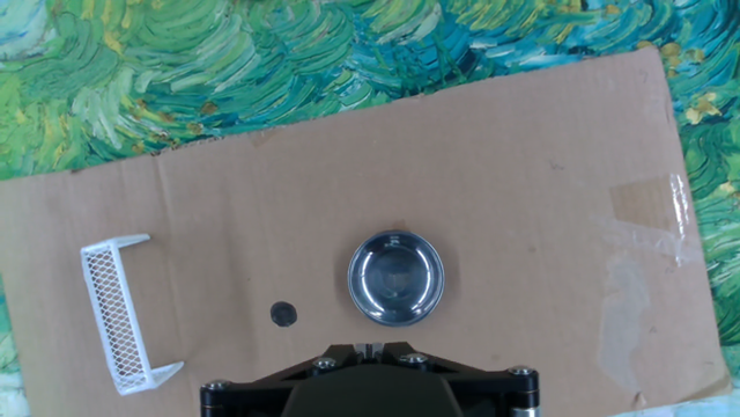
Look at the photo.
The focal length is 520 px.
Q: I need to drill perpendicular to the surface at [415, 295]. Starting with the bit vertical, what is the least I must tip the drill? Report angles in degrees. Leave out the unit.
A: 4
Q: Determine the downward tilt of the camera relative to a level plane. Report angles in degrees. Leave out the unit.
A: 86
